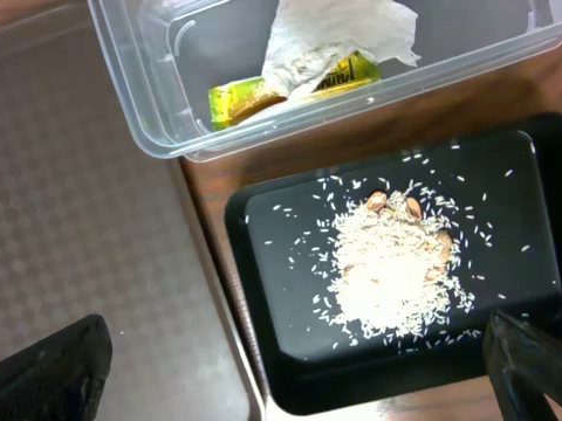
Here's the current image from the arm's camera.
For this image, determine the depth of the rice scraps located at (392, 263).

Around 32.0 cm.

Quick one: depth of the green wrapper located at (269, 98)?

Maybe 29.5 cm.

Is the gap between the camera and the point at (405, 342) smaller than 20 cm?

No

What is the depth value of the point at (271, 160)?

32.0 cm.

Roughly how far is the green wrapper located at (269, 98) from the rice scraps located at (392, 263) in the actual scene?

Around 16.9 cm, point to point.

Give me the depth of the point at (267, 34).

It's about 30.6 cm away.

